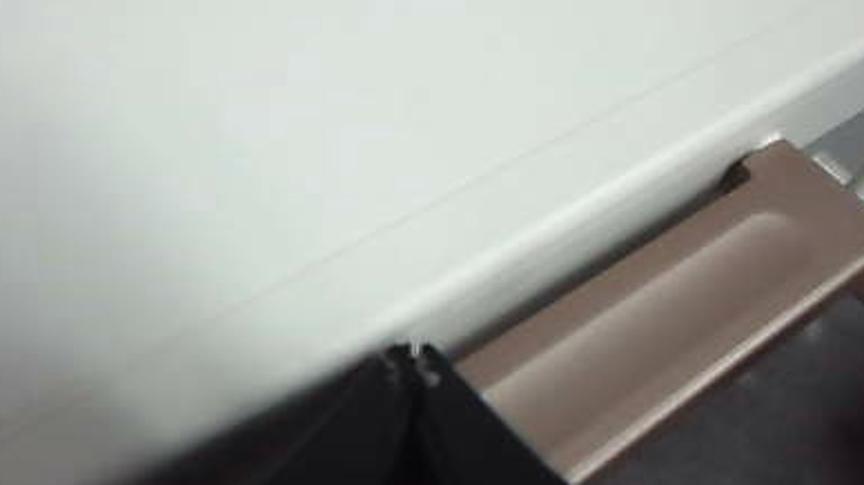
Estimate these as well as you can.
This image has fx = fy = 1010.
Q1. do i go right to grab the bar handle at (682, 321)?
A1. Yes.

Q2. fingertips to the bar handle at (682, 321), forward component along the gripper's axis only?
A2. Looks like 1.4 in.

